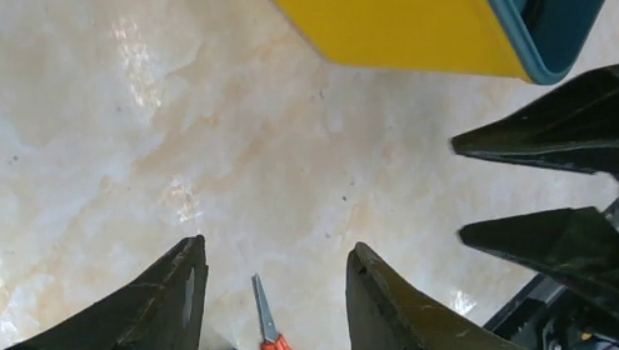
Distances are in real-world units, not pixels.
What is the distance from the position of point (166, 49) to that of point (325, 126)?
111 mm

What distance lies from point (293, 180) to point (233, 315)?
0.278ft

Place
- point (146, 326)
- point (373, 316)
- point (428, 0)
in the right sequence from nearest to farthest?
point (146, 326) → point (373, 316) → point (428, 0)

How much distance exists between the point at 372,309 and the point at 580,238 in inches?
8.57

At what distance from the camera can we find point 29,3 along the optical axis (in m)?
0.207

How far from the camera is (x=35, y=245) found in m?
0.225

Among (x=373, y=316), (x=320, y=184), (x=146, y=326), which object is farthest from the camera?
(x=320, y=184)

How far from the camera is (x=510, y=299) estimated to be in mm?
521

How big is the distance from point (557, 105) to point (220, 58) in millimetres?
165

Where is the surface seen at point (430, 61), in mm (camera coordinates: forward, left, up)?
(249, -54, 51)

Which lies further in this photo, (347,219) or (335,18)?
(347,219)

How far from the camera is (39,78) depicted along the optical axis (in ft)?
0.704

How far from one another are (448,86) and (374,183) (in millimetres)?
95

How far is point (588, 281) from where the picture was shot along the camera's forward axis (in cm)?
26.6

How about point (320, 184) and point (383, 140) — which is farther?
point (383, 140)

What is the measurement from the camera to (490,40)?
21.0cm

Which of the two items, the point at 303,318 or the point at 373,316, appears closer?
the point at 373,316

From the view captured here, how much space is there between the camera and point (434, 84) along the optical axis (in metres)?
0.386

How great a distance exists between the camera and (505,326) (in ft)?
1.733

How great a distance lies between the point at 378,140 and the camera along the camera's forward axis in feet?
1.171

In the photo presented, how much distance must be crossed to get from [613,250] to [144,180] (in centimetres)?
23.3

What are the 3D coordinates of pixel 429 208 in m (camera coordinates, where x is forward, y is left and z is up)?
(0.409, -0.088, -0.025)

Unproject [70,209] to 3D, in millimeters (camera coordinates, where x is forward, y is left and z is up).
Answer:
(232, 106, -15)
